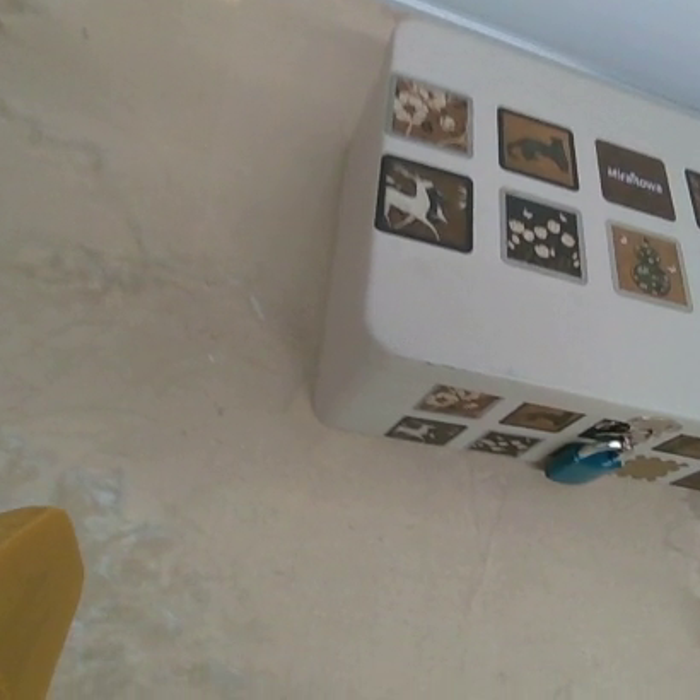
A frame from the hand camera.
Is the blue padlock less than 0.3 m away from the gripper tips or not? Yep
